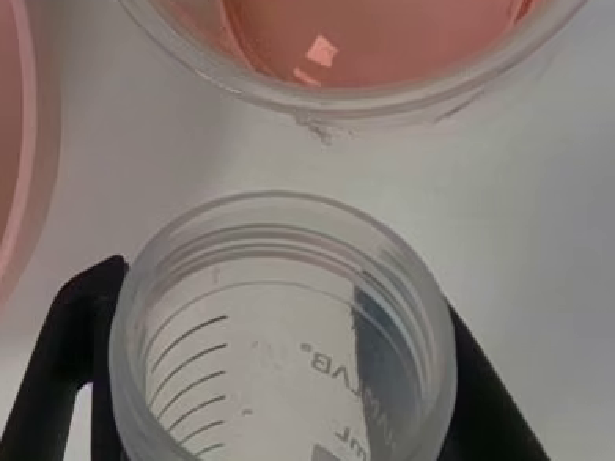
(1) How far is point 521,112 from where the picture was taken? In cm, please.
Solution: I'd estimate 25.2 centimetres.
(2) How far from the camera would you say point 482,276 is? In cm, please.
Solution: Approximately 25.4 centimetres.
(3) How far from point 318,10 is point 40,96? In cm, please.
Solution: About 8.8 centimetres.
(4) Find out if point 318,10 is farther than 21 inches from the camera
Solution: No
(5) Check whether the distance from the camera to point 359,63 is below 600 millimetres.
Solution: Yes
